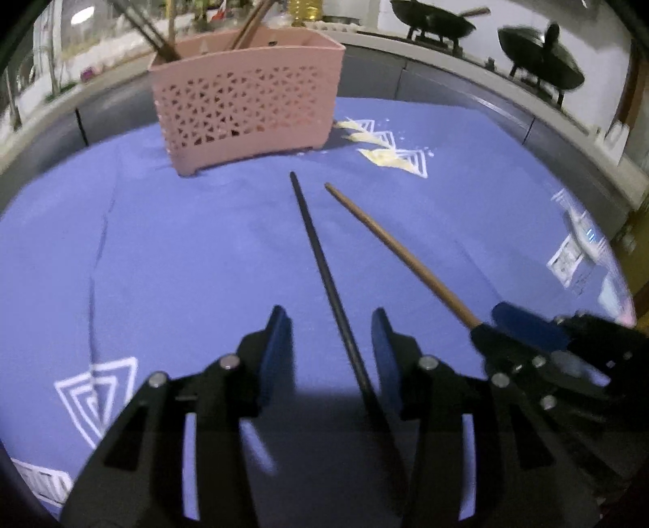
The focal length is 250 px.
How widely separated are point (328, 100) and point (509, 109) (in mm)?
516

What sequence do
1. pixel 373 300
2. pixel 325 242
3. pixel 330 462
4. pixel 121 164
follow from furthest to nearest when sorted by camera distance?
pixel 121 164
pixel 325 242
pixel 373 300
pixel 330 462

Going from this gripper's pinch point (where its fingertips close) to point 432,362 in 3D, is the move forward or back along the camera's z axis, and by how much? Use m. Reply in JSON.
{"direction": "back", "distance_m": 0.056}

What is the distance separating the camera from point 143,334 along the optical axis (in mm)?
107

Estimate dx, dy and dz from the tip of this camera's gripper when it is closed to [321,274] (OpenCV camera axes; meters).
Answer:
(-0.003, -0.025, 0.015)

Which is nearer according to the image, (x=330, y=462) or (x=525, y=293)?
(x=330, y=462)

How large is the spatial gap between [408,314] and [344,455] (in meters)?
0.085

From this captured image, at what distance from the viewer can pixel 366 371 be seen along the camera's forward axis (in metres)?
0.114

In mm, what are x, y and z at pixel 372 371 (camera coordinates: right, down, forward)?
(23, 56, 115)

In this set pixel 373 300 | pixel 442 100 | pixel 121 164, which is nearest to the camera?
pixel 373 300

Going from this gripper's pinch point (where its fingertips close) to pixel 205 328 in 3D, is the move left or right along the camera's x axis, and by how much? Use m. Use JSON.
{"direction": "left", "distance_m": 0.064}

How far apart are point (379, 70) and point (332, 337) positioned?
749 mm

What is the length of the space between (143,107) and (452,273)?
703 mm

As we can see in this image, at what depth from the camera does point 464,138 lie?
0.319 meters

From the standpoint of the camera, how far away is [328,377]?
4.39 inches

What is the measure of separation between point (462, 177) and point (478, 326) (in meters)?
0.188

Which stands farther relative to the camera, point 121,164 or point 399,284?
point 121,164

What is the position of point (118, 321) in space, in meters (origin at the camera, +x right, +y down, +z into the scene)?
(-0.125, 0.038, 0.108)

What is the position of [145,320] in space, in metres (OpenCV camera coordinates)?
(-0.105, 0.035, 0.113)

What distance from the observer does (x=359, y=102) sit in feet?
1.158

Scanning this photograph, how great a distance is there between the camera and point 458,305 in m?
0.138

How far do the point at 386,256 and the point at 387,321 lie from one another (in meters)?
0.062

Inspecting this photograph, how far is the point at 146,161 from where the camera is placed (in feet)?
0.662

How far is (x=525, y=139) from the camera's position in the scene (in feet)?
1.307

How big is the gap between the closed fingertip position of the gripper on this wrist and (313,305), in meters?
0.012

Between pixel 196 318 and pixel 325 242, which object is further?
pixel 325 242

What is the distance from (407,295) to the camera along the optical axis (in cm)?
14.4
